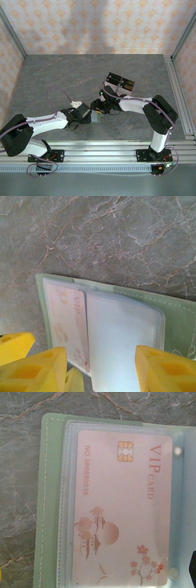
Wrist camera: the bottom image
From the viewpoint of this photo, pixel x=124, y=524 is 10.9 centimeters away.
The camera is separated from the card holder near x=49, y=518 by 10.8 centimeters.
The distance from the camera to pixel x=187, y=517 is 11.3 centimeters.
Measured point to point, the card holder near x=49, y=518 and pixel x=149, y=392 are 9.8 centimeters apart.
